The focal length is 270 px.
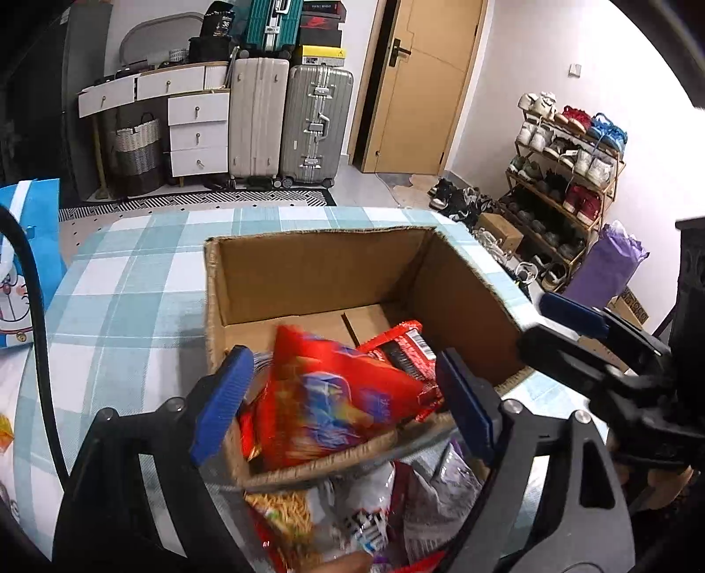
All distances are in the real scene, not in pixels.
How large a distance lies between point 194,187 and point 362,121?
1.689 meters

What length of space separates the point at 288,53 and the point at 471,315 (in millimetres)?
1830

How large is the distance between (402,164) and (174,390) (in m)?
2.796

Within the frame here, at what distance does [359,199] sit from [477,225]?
0.901m

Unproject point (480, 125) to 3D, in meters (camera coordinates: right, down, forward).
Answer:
(1.354, -1.506, 2.156)

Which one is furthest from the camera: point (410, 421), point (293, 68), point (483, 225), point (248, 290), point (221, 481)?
point (483, 225)

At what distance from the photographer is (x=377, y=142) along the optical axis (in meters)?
2.341

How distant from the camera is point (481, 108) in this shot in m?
2.078

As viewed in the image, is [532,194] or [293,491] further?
[532,194]

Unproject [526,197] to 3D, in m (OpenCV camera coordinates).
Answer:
(1.358, -0.592, 1.633)

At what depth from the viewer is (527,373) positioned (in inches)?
5.99

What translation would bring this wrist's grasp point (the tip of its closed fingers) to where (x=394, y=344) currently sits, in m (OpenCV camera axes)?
(0.041, 0.021, 0.088)

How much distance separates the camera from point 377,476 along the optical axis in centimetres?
14.0

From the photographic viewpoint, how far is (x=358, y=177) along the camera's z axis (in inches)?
94.05

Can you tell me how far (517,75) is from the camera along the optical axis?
1511 millimetres

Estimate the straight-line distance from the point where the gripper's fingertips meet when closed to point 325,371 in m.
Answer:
0.019

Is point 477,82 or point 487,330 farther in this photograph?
point 477,82

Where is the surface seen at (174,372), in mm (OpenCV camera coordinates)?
(-174, 98, 227)

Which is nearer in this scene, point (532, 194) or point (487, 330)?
point (487, 330)

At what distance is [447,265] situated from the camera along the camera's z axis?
26.3 centimetres

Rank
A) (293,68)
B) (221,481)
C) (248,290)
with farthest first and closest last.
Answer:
(293,68) → (248,290) → (221,481)

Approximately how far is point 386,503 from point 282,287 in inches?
8.12

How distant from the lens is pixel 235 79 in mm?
1229

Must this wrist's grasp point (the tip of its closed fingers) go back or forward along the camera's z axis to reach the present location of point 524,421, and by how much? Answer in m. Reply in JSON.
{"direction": "back", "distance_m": 0.074}

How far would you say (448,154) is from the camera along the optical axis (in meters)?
2.646

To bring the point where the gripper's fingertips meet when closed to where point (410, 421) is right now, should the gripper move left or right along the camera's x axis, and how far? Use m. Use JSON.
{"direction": "right", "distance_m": 0.033}

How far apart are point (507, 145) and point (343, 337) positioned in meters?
2.489
